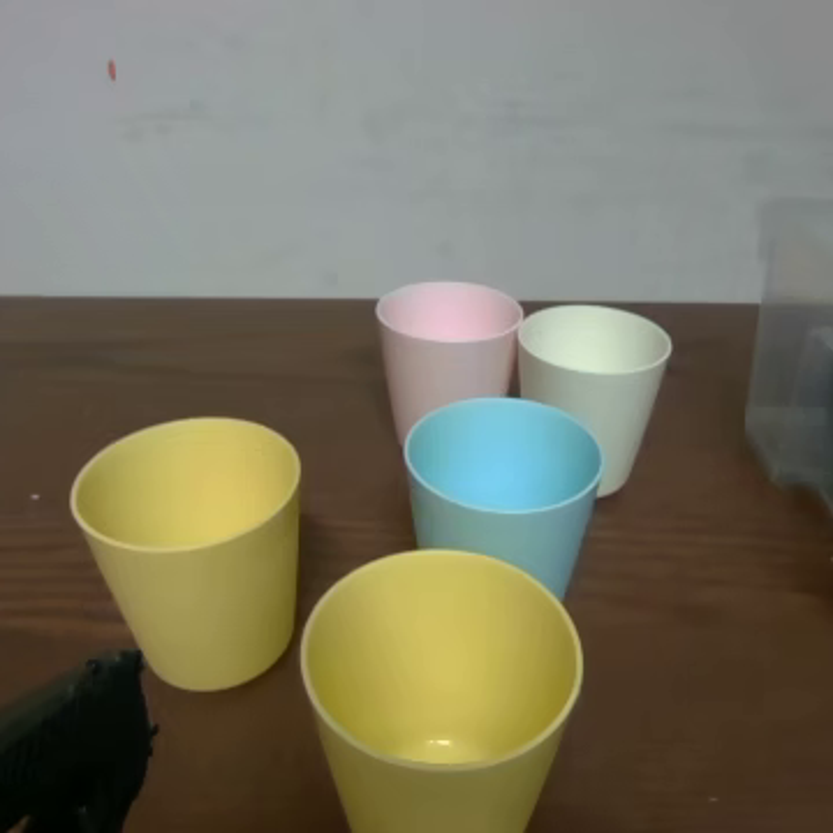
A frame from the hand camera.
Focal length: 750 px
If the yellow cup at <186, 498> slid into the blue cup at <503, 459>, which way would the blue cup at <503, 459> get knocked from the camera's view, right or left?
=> Right
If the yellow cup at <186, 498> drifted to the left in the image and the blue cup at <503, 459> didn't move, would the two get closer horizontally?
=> No
